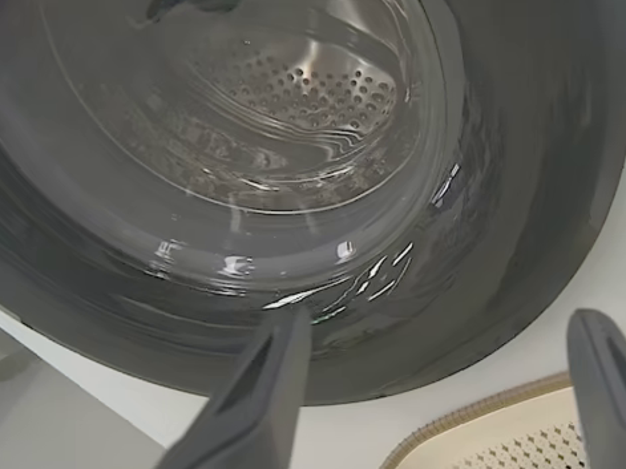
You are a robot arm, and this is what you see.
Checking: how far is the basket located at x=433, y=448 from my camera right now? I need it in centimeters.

54.8 cm

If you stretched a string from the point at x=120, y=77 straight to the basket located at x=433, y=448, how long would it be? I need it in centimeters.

37.7 cm

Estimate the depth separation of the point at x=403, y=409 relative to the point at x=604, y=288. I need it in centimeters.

11.4 cm

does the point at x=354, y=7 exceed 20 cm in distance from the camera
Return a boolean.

true

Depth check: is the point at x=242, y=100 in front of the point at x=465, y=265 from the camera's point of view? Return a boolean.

false

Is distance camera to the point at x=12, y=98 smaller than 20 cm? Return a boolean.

false

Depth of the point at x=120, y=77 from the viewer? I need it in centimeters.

46.2 cm

